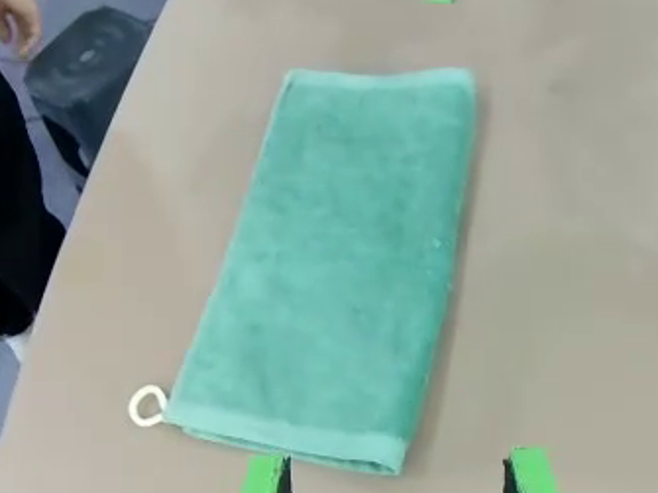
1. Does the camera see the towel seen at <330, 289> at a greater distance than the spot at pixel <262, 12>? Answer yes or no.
no
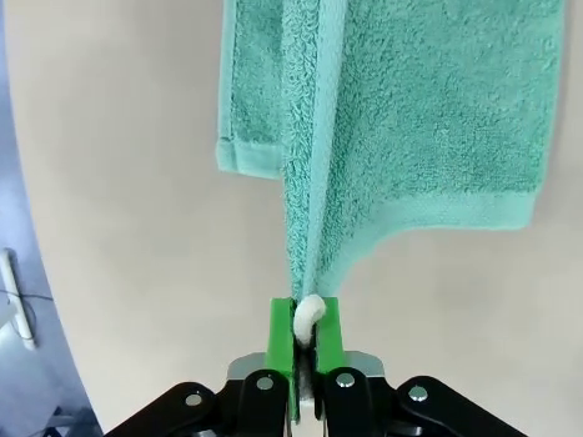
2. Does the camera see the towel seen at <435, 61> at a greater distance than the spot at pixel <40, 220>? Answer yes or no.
no
